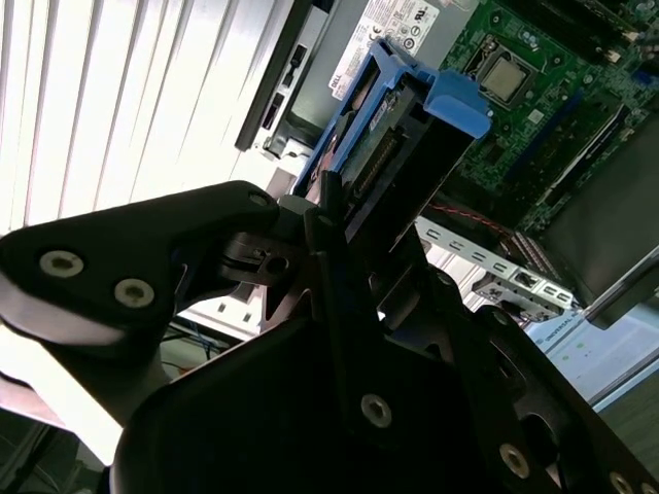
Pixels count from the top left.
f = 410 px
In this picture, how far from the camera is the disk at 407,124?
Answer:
12.0 cm
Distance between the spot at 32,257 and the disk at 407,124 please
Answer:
9.7 cm
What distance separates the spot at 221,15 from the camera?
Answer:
39.6 cm
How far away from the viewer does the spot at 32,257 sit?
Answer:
6.8 cm
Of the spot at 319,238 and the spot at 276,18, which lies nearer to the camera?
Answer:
the spot at 319,238
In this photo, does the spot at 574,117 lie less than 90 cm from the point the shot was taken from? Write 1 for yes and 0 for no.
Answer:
1
